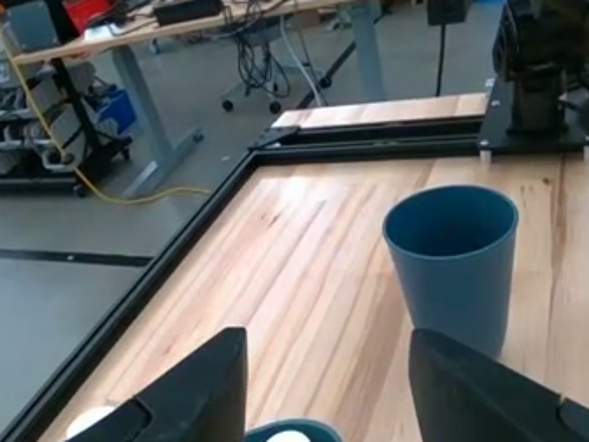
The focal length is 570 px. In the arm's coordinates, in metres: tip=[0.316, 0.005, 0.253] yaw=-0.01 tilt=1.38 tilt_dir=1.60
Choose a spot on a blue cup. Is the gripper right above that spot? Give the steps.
Blue cup: pixel (453, 225)
Where the gripper would land: below the image
Gap right in the image ≈ 0.088 m
Gap up in the image ≈ 0.290 m
Image right, in the arm's axes = (cos(yaw), sin(yaw)) = (cos(-0.01), sin(-0.01)) = (1.000, -0.010)
Image up, in the arm's axes = (-sin(yaw), cos(yaw)) = (0.010, 1.000)
Move = gap right × image right + gap up × image up = 0.088 × (1.000, -0.010) + 0.290 × (0.010, 1.000) = (0.091, 0.289) m
Goal = tip + move = (0.316, 0.005) + (0.091, 0.289) = (0.407, 0.294) m
Length of the move = √(0.091² + 0.289²) = 0.303 m
Lined up (within 0.02 m)? 0.303 ≥ 0.02, so no
